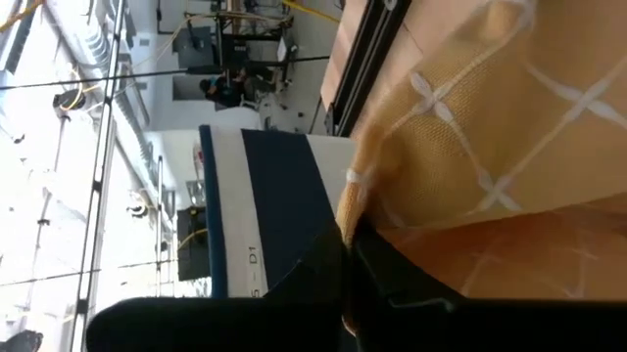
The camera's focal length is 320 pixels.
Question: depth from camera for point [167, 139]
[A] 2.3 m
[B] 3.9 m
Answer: B

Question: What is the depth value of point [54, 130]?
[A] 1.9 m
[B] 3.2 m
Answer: B

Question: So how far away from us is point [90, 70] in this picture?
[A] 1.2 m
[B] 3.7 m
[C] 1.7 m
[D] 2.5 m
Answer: B

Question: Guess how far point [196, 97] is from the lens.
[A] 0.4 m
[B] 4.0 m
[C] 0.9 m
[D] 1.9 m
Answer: B

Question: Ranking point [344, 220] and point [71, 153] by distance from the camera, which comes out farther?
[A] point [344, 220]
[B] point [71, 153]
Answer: B

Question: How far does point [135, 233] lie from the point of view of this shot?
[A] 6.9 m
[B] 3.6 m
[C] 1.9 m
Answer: B

